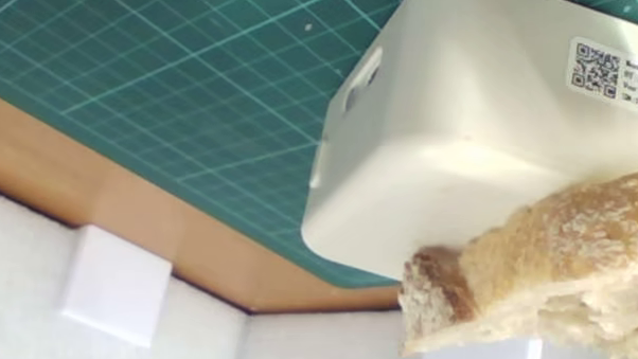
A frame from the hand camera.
cream rounded block in view: Yes.
point (443, 289) camera distance (cm): 24.3
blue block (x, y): Blue block not found.
point (504, 108) depth (from camera) (cm): 21.7
